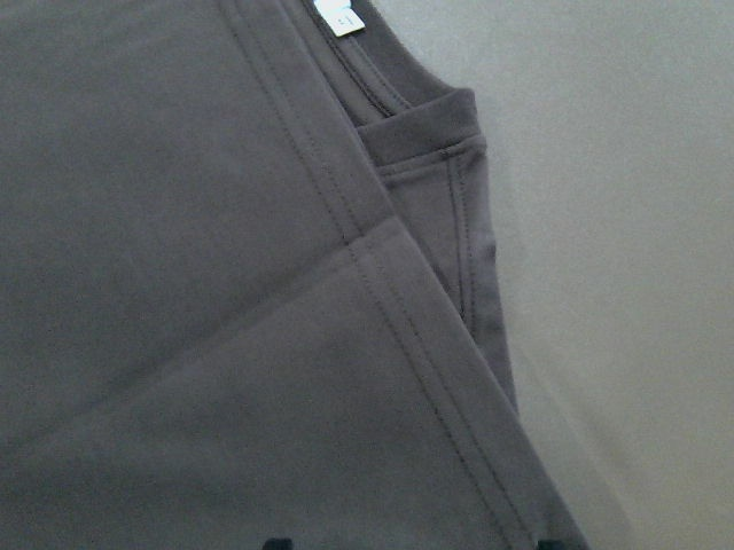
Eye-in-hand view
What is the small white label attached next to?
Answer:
The garment's neckband
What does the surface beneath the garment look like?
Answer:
It is a plain, smooth, light grey-beige surface.
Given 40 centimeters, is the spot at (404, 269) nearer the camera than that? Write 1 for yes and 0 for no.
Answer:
1
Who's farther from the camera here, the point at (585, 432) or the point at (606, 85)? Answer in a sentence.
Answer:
Depth comparison of the point at (585, 432) and the point at (606, 85): the farther is the point at (606, 85).
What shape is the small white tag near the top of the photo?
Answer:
It looks roughly rectangular.
